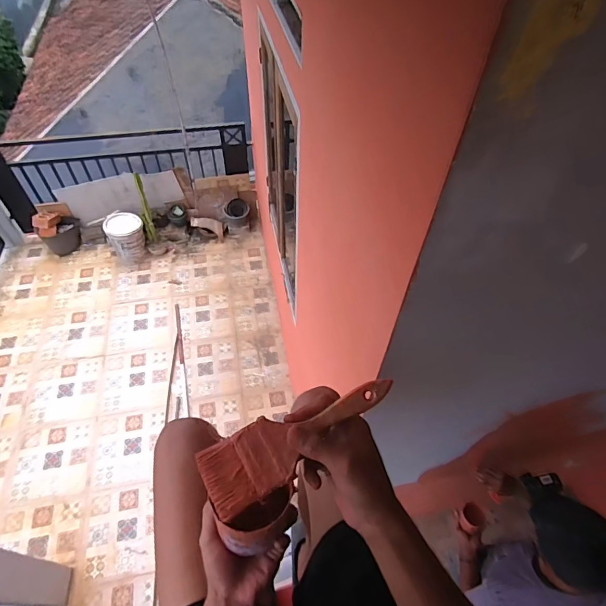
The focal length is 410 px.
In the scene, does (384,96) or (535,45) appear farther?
(384,96)

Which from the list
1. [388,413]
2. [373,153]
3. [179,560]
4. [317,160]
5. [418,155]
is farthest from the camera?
[388,413]

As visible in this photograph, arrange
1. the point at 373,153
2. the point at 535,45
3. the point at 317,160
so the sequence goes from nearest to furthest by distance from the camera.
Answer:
the point at 535,45
the point at 373,153
the point at 317,160

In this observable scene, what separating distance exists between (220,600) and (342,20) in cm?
128.8

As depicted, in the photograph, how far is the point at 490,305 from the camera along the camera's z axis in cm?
136.3

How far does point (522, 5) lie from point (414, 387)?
144.8cm

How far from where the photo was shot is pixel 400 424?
1707mm

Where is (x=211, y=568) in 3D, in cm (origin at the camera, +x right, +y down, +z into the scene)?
(-10.5, 30.5, 46.8)

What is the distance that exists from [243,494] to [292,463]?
53 mm

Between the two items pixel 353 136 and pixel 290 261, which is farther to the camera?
pixel 290 261

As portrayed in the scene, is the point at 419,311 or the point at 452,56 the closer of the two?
the point at 452,56

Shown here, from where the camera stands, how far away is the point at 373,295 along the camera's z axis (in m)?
1.432

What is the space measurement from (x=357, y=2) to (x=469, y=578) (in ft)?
6.217

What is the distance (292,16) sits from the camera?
1414mm

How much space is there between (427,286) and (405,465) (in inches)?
31.15

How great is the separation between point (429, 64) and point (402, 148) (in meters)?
0.217

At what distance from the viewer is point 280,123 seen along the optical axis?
1.969 metres

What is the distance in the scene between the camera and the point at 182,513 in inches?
22.57

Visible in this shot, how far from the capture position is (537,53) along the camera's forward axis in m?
0.394

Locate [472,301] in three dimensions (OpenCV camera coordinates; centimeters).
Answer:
(58.0, -0.6, 139.4)

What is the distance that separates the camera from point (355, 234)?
142.7 cm

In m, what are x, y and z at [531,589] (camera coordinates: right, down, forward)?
(0.617, 0.773, 1.103)

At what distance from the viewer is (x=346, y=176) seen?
135.5cm
